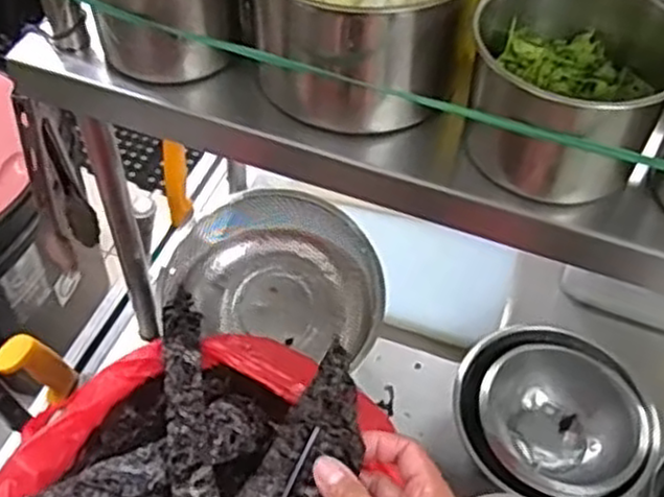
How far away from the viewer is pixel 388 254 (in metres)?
0.927

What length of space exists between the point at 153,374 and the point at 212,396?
61 mm

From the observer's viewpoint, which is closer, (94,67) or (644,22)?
(644,22)

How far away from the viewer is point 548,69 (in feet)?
1.507

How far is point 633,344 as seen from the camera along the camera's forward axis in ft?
3.097

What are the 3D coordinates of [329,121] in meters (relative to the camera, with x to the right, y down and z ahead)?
(-0.002, -0.087, 0.513)

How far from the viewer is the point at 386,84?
486 millimetres

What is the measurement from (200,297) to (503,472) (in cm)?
35.4

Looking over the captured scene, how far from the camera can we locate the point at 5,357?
702 mm

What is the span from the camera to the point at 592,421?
0.800 meters

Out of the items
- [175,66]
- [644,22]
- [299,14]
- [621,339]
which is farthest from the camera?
[621,339]

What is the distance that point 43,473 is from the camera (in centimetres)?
55.6

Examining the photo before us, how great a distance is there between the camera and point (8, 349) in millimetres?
706

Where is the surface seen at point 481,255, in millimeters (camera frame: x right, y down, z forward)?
(180, 8, 916)

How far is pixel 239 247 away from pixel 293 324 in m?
0.102

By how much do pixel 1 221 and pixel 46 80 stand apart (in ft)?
2.760

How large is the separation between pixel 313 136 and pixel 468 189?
0.115 metres

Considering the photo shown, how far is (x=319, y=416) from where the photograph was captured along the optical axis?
506 millimetres

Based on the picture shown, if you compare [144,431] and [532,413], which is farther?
[532,413]

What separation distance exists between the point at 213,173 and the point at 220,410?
502mm

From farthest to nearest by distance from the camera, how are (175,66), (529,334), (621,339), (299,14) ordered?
(621,339) → (529,334) → (175,66) → (299,14)

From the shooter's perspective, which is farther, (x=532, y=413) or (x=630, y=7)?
(x=532, y=413)

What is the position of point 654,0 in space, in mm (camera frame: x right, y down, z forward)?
(175, -135, 407)
